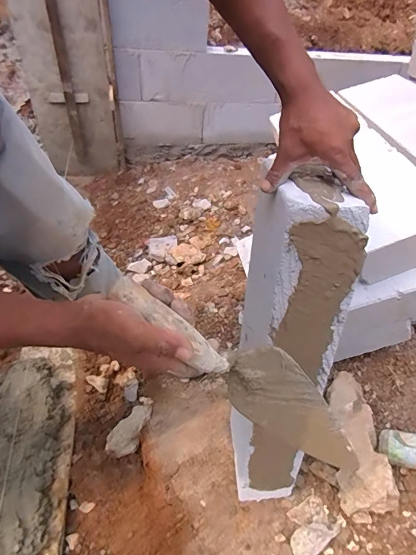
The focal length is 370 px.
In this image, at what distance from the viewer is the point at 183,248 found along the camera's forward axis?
54.37 inches

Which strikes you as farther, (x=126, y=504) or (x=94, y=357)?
(x=94, y=357)

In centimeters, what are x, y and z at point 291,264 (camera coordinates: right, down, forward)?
(9.8, -1.7, 42.7)

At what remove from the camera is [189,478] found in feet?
2.618

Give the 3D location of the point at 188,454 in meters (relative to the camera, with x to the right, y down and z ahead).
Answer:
(-0.039, 0.380, 0.841)

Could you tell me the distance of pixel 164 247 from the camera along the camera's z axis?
1.387 m

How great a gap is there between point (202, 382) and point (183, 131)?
4.082 feet

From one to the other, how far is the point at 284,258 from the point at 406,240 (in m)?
0.373

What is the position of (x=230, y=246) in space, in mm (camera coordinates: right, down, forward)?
(90, -122, 1386)

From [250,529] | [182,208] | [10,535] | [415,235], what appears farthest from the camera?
[182,208]

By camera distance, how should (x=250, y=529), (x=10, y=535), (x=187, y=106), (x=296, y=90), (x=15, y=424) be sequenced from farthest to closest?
(x=187, y=106), (x=15, y=424), (x=10, y=535), (x=250, y=529), (x=296, y=90)

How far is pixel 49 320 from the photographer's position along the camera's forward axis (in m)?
0.356

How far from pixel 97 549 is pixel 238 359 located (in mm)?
725

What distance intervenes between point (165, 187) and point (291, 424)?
1.412m

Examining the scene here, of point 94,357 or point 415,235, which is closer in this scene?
point 415,235

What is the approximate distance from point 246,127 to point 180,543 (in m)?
1.684

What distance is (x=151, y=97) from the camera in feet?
5.303

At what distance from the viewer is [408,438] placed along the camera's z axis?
71.5 cm

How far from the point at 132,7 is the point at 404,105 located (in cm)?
109.7

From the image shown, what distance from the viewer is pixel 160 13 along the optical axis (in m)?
1.440

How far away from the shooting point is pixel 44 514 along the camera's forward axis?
34.59 inches

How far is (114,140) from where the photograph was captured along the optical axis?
1.687 meters

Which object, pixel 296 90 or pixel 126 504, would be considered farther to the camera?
pixel 126 504
